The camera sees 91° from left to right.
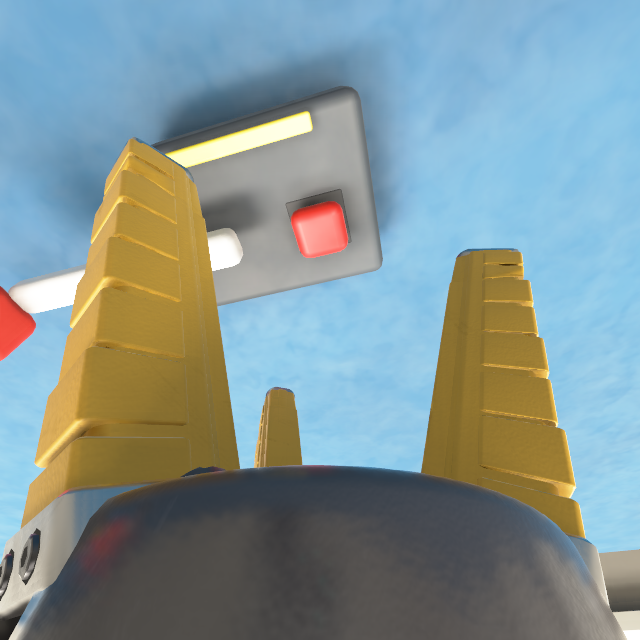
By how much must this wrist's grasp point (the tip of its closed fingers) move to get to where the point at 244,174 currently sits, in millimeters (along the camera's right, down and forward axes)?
(-44, -81, 61)

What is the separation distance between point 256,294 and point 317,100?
13.7cm

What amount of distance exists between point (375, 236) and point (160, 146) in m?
0.148

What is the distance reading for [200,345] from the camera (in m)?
0.062

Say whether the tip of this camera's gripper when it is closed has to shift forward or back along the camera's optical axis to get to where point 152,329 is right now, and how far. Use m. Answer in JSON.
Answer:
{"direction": "back", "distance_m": 0.081}

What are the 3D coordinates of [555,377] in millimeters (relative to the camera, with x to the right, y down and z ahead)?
(301, 73, 400)

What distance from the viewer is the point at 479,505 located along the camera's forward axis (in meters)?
0.032

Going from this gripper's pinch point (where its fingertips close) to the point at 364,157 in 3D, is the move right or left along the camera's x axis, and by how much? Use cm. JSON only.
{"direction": "right", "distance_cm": 3.1}

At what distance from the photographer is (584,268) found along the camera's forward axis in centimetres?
30.4

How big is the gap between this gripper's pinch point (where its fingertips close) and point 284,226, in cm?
10.1

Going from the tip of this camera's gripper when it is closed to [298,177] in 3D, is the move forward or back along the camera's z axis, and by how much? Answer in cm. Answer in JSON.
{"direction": "forward", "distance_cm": 6.3}

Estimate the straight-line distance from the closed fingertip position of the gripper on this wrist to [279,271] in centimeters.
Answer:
11.0

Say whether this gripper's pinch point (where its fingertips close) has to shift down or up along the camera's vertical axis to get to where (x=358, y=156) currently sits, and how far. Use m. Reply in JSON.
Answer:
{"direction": "up", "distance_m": 0.090}

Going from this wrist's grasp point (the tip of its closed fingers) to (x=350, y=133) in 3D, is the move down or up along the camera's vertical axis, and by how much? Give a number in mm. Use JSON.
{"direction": "up", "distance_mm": 99}

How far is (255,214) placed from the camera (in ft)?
0.696

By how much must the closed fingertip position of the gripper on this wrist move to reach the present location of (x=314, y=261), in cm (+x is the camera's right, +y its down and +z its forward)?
(0.0, -3.4, 9.9)

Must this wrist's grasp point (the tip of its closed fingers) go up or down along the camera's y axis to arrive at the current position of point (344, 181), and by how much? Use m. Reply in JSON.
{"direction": "up", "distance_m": 0.078}

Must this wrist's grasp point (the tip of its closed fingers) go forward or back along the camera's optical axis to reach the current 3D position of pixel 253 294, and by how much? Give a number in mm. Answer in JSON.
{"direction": "forward", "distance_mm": 116}

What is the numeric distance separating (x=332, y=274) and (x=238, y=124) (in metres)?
0.114

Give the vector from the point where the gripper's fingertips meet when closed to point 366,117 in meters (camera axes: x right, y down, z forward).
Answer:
(0.037, -0.136, 0.090)
